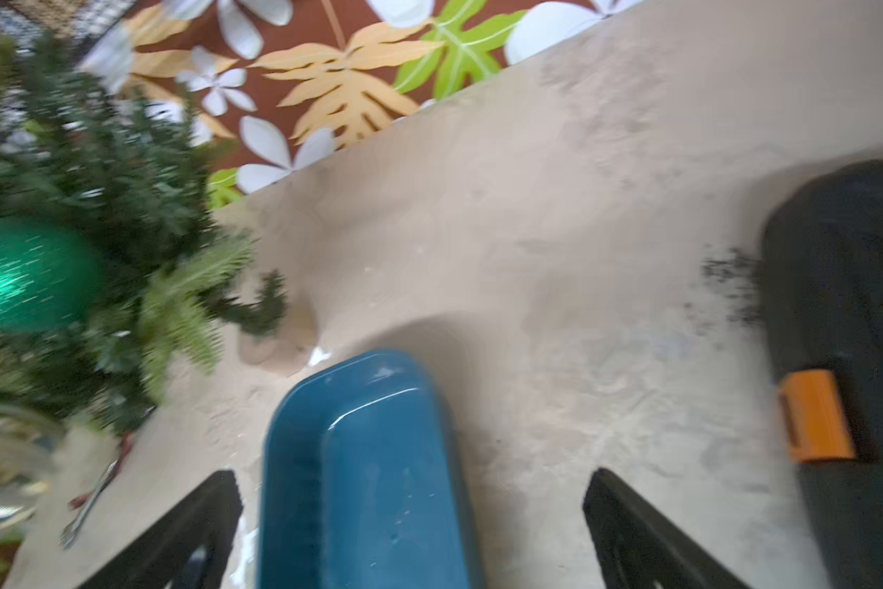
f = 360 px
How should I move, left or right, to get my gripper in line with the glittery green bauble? Left
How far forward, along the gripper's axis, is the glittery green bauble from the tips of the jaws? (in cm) 11.9 cm
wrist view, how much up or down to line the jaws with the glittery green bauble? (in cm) 0.3 cm up
